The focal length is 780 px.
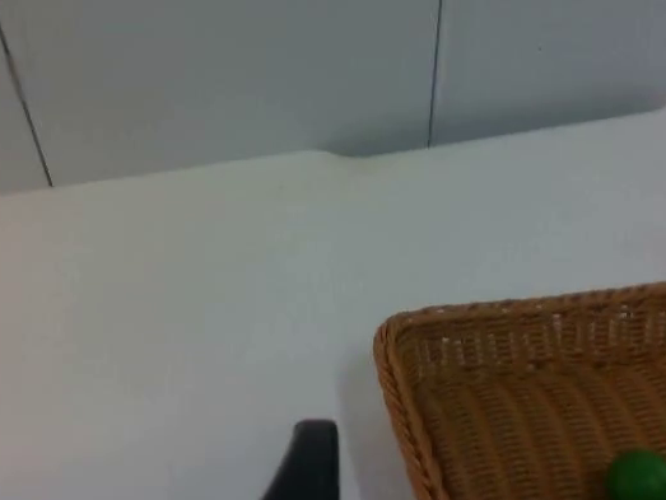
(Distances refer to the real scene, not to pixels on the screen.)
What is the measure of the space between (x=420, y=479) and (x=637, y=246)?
367 mm

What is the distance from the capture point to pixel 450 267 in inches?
27.27

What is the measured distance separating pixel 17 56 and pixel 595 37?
0.588 m

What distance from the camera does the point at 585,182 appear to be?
0.792 m

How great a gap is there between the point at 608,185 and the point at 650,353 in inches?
9.46

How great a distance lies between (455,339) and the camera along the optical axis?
56.8 cm

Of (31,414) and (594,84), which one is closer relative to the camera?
(31,414)

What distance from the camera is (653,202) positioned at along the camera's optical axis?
0.765 meters

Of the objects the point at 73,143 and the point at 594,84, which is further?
the point at 594,84

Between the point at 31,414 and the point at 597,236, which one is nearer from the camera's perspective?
the point at 31,414

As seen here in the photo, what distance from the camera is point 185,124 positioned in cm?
80.5

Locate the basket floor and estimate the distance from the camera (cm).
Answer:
(524,445), 53.6 cm

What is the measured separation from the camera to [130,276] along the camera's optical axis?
688mm

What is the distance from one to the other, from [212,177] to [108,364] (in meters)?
0.264

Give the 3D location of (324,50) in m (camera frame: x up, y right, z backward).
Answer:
(0.200, -0.009, -0.786)

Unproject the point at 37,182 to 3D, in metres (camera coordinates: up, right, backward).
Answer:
(0.070, -0.307, -0.809)

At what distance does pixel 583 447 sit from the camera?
0.535 meters

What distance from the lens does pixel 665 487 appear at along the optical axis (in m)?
0.472
